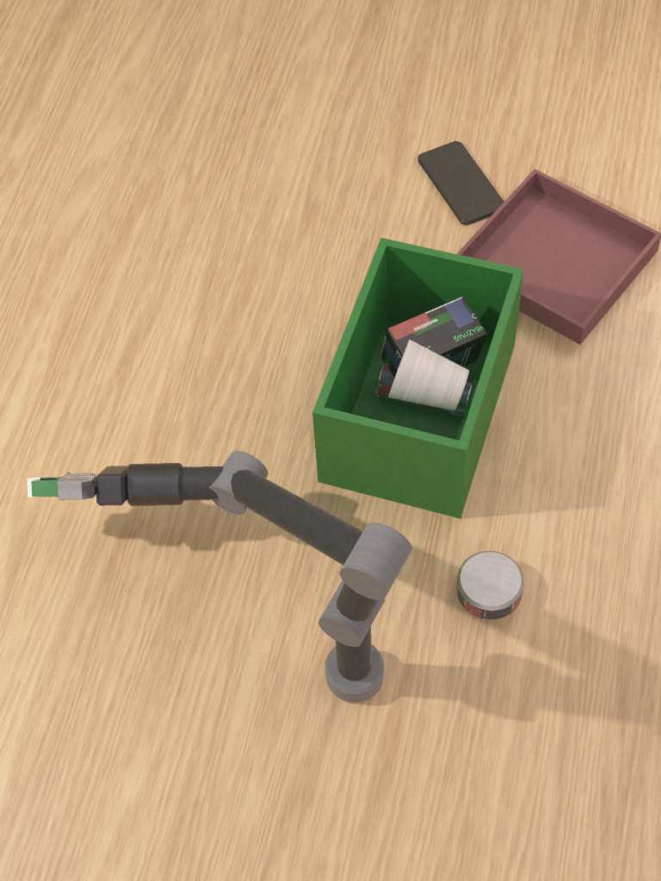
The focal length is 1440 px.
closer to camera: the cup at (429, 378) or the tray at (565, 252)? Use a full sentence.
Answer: Depth-wise, of the cup at (429, 378) and the tray at (565, 252), the nearer is the cup.
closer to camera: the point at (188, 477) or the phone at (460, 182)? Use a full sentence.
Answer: Depth-wise, of the point at (188, 477) and the phone at (460, 182), the nearer is the point at (188, 477).
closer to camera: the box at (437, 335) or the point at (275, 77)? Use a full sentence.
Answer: Depth-wise, of the box at (437, 335) and the point at (275, 77), the nearer is the box at (437, 335).
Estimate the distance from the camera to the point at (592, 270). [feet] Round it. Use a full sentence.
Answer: The camera is separated from the point at (592, 270) by 7 ft.
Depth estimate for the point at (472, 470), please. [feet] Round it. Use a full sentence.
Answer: The z-distance from the camera to the point at (472, 470) is 6 ft.
